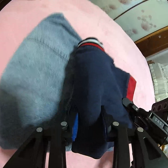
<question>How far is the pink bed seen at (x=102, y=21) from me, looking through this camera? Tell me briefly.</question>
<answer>Roughly 44.5 cm.</answer>
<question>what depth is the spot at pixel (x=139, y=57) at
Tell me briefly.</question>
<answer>Approximately 70.3 cm.</answer>
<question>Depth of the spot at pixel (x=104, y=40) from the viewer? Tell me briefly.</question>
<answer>The camera is 33.0 cm from the spot at pixel (x=104, y=40).</answer>
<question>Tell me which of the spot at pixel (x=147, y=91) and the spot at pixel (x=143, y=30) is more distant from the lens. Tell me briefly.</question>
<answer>I'd go with the spot at pixel (x=143, y=30).</answer>
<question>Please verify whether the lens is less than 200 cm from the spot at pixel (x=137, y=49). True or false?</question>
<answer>true</answer>
